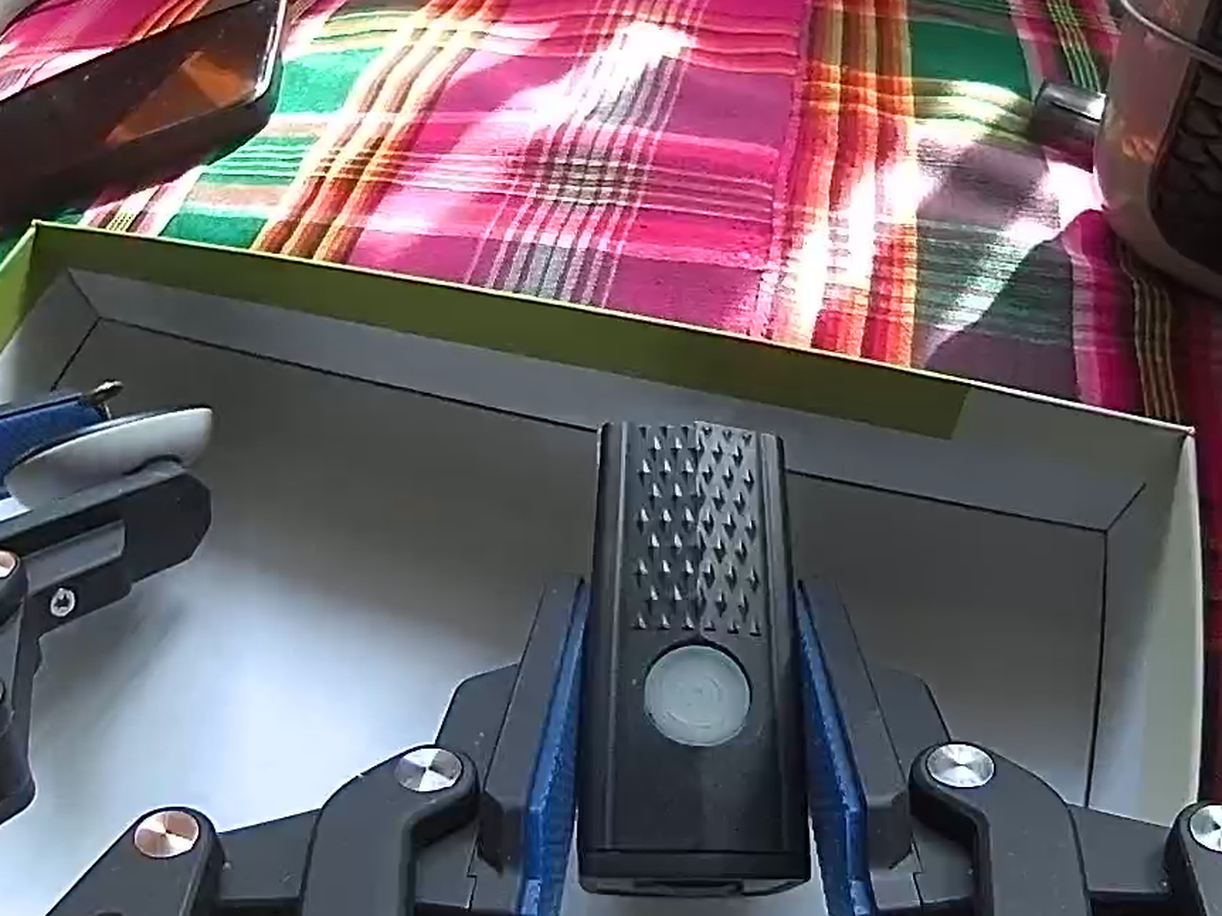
**Question:** In a horizontally flipped print of this photo, which half, left or right, should you tell a friend to check for the black phone at 99,121?
**Answer:** right

**Question:** Working leftmost-first in the camera view, which should be grasped before the other, the round button at 701,701 or the black phone at 99,121?
**Answer:** the black phone

